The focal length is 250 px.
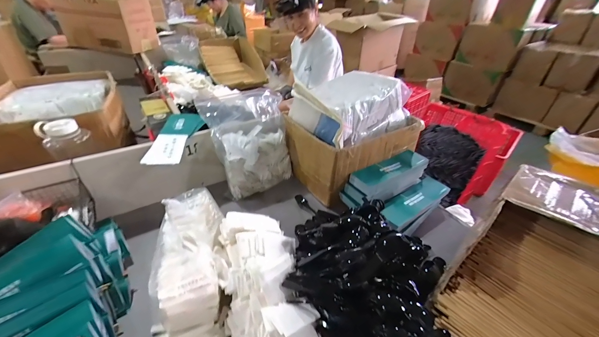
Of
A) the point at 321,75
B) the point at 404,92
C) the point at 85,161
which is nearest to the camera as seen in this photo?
the point at 85,161

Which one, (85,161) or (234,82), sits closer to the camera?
(85,161)

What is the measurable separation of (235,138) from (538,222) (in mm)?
791

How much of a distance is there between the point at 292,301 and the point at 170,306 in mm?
213

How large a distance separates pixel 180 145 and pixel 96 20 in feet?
4.321

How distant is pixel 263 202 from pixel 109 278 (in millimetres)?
433

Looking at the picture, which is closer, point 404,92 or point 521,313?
point 521,313

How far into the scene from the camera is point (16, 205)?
553mm

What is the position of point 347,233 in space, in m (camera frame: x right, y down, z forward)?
(0.105, 0.141, 0.553)

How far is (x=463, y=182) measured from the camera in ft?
4.848

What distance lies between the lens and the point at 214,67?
1731mm

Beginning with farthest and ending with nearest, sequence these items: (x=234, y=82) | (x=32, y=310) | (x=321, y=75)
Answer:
1. (x=234, y=82)
2. (x=321, y=75)
3. (x=32, y=310)

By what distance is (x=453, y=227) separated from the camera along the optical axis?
78.5 cm

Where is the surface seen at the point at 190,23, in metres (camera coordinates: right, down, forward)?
(-0.867, -1.151, 2.008)

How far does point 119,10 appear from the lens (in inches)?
55.49

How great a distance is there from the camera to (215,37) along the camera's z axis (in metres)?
1.969

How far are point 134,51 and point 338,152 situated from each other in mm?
1594

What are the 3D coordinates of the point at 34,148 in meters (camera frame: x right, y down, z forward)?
(-0.806, -0.059, 0.771)

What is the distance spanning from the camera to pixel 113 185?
0.706 m

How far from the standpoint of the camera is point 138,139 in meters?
1.141

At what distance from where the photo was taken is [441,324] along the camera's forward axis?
0.470 metres

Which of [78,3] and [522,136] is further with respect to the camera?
[522,136]

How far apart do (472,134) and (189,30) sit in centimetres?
209.2
